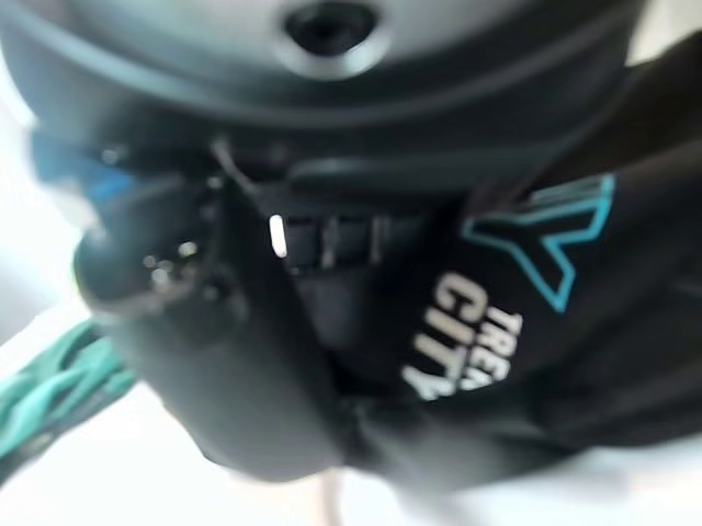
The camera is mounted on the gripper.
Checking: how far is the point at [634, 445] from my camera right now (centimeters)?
10.5
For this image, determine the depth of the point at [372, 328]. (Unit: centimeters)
9.3
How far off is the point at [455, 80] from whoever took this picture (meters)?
0.047
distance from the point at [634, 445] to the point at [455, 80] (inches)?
5.0
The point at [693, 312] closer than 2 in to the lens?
no
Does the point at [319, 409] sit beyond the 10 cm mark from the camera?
no
